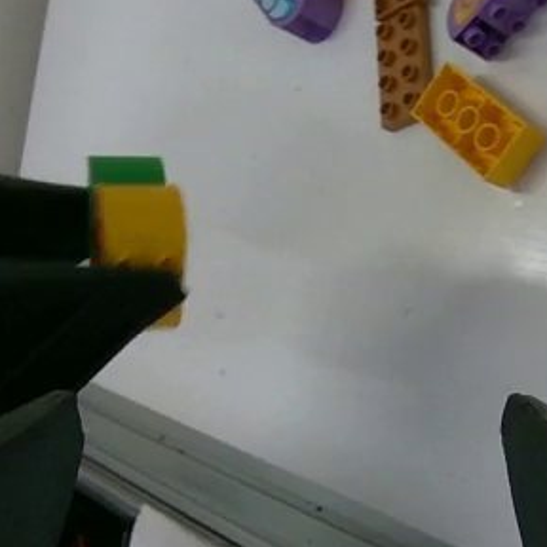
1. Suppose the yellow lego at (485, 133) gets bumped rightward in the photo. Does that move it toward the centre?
no
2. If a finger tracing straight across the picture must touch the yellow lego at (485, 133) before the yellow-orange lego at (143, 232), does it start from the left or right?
right
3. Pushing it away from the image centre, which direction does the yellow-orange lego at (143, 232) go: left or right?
left
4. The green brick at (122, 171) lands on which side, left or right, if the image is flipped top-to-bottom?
left
